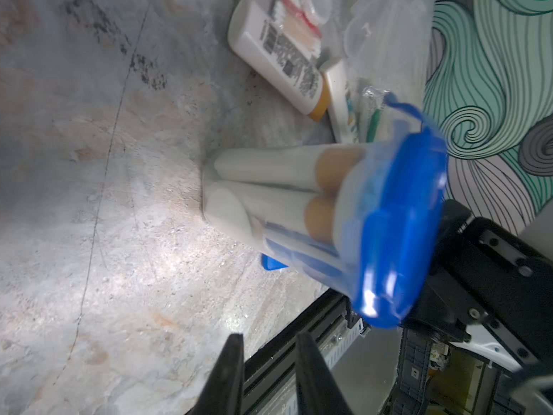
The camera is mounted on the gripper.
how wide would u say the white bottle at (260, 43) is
0.035 m

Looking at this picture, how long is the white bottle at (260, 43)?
0.115 m

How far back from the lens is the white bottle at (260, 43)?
0.179 m

